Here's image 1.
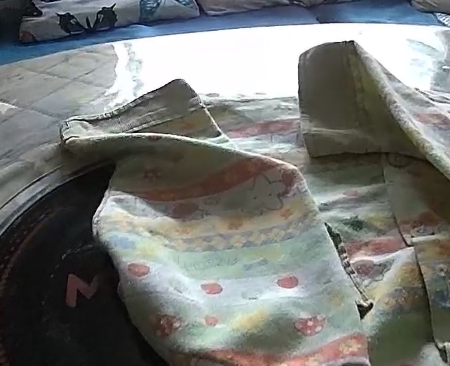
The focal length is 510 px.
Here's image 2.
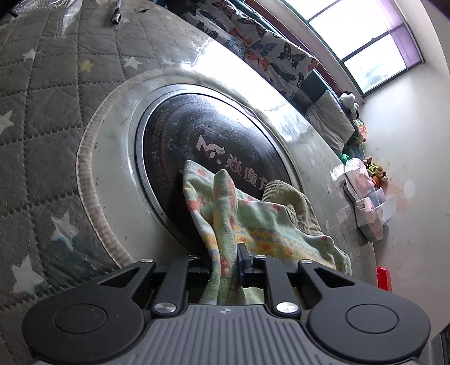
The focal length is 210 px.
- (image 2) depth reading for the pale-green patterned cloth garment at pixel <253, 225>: 18.4 cm.
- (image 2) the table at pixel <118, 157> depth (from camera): 15.0 cm.
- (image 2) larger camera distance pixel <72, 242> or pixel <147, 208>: Pixel <147, 208>.
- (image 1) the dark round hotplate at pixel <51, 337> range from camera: 21.9 cm.
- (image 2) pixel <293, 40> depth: 159.7 cm.
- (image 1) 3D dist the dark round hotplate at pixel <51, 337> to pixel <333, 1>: 175.1 cm.
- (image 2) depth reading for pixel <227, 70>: 34.3 cm.
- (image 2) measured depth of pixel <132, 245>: 13.2 cm.
